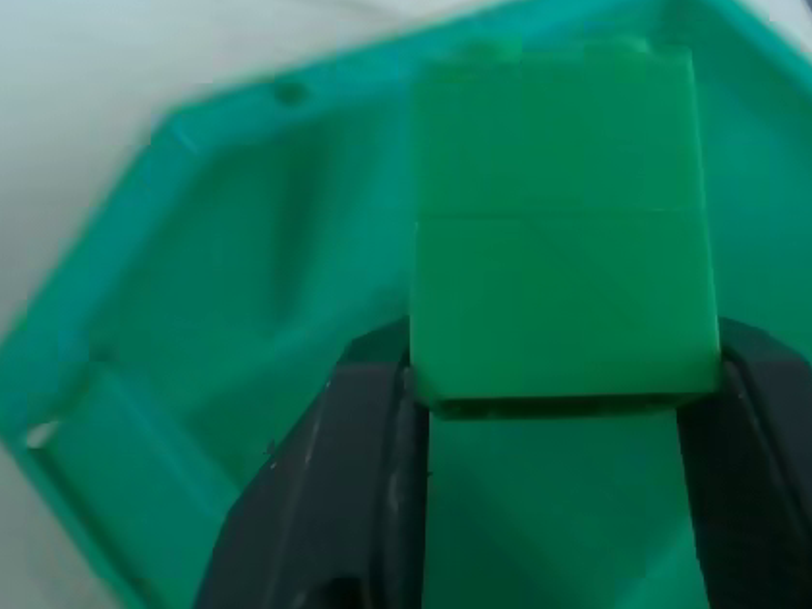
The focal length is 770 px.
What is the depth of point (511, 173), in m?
0.08
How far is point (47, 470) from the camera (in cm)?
11.9
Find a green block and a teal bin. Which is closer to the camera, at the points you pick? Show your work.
Green block: pixel (561, 232), depth ≈ 8.1 cm
Teal bin: pixel (80, 364), depth ≈ 12.3 cm
Compare the depths: 8.1 < 12.3
Answer: green block
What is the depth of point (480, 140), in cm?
8.5
